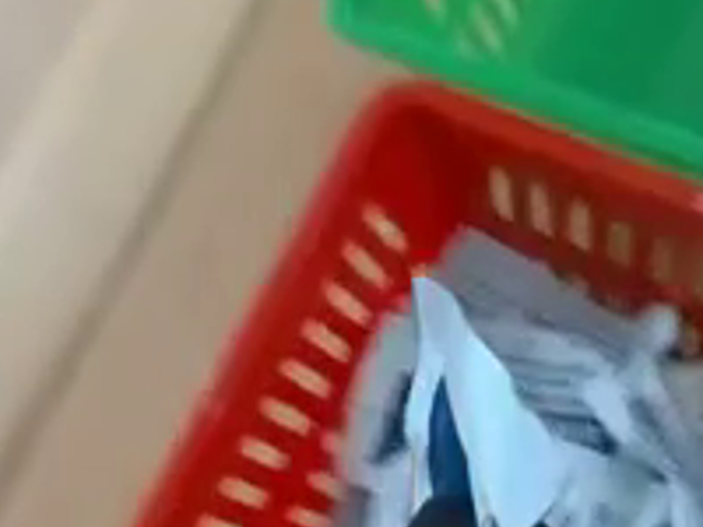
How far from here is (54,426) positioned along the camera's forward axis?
241 mm

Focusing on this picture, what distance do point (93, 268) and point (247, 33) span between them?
0.062 metres

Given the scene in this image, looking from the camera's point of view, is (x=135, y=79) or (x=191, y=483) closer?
(x=191, y=483)

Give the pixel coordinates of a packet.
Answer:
(444, 402)

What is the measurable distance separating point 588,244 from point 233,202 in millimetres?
89

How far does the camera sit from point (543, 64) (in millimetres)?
234

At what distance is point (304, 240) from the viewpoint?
176 millimetres

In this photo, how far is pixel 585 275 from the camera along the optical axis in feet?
0.641

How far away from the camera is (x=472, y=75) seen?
0.577 ft

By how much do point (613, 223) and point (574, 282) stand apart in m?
0.024

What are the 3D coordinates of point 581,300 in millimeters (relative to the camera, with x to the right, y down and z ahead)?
(40, 7, 198)

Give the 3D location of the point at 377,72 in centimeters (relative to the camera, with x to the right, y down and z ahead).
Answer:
(0.6, -4.0, 24.8)

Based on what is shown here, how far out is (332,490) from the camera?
7.76 inches

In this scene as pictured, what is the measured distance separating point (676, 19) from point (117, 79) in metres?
0.123

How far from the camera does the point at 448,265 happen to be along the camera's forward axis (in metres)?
0.201

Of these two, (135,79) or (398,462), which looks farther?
(135,79)

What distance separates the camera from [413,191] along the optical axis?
18.9 cm

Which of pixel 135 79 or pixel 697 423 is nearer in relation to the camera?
pixel 697 423
